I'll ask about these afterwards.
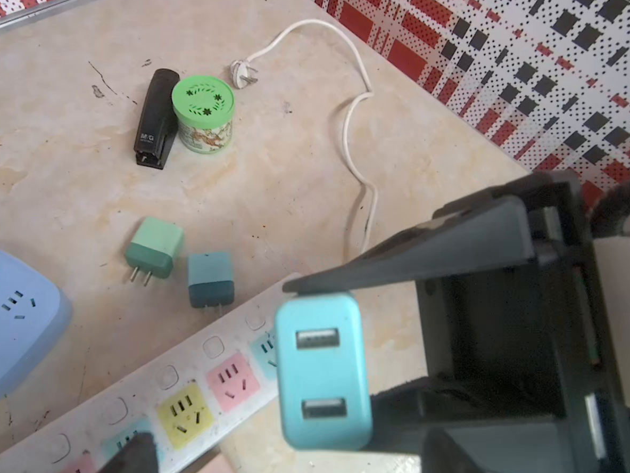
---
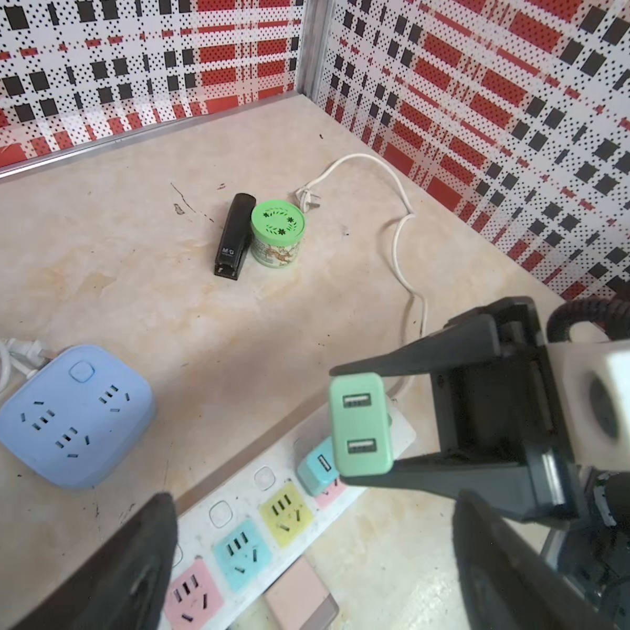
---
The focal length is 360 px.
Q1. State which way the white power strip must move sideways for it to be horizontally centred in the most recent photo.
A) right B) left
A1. A) right

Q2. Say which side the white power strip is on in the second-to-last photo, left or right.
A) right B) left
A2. B) left

